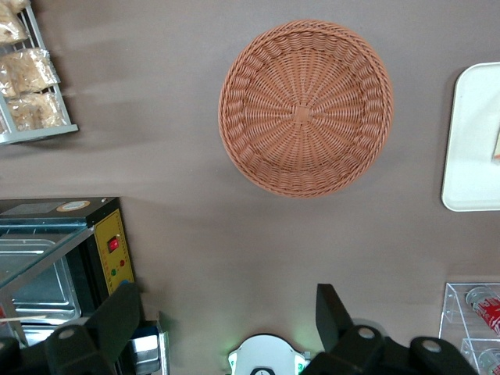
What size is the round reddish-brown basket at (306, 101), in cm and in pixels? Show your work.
True span ≈ 29.0 cm
Opposite edges: (305, 20), (305, 197)
Span in the image = 197 - 20 = 177 px
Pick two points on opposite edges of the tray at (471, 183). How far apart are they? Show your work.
True span ≈ 26.2 cm
Opposite edges: (470, 67), (470, 210)
Span in the image = 210 - 67 = 143 px
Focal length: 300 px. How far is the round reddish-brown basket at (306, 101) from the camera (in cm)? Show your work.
Depth = focal length · true span / span in the image = 300 · 29.0 / 177 = 49.2 cm
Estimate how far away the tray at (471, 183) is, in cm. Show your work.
Depth = focal length · true span / span in the image = 300 · 26.2 / 143 = 55.0 cm
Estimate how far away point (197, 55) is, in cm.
55.4
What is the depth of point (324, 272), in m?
0.67
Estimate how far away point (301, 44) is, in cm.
50.7
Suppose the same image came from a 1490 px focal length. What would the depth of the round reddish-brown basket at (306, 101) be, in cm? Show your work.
Depth = focal length · true span / span in the image = 1490 · 29.0 / 177 = 244.1 cm
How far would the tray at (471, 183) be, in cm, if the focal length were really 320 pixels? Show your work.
Depth = focal length · true span / span in the image = 320 · 26.2 / 143 = 58.6 cm
